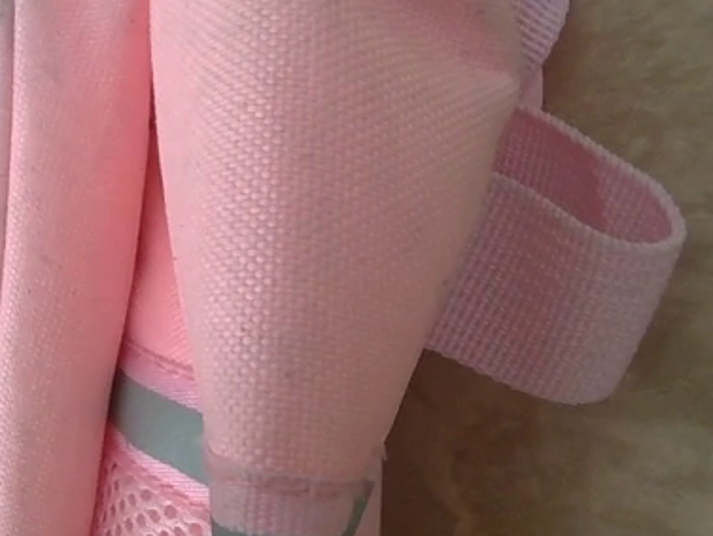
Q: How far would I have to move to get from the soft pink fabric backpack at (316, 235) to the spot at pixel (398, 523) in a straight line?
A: roughly 11.6 cm
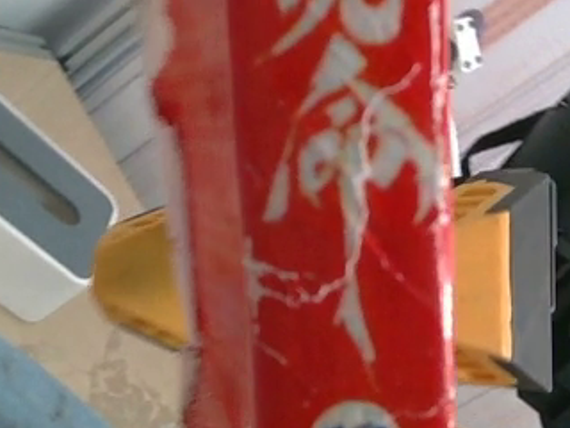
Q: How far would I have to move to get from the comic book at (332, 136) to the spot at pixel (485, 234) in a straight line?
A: roughly 12.1 cm
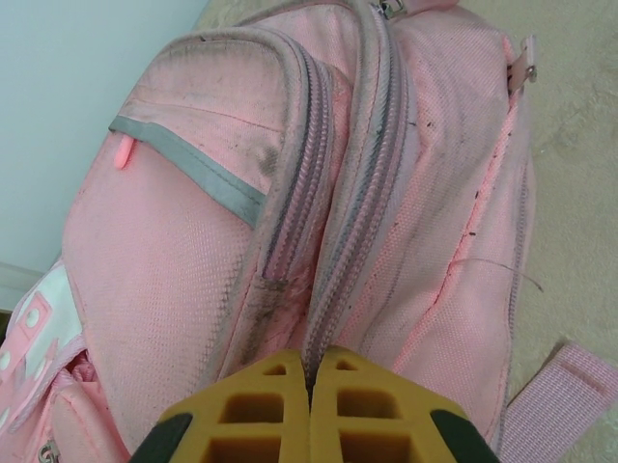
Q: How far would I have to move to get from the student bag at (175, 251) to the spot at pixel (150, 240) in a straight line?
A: roughly 2.0 cm
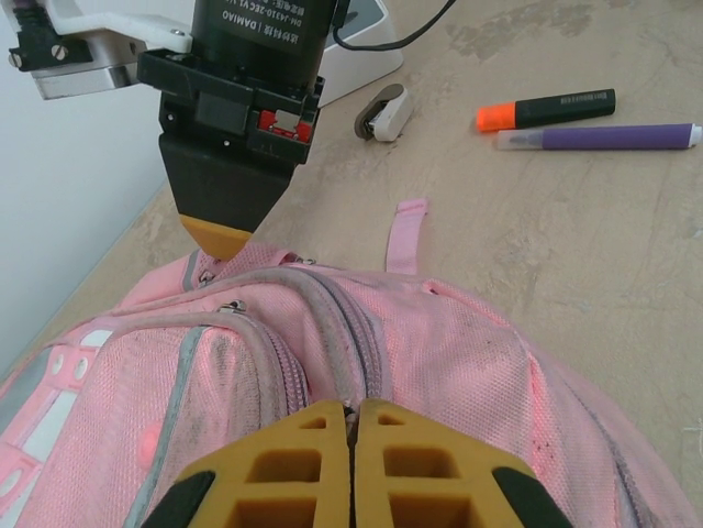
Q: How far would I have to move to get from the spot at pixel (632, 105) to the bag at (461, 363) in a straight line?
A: roughly 32.2 cm
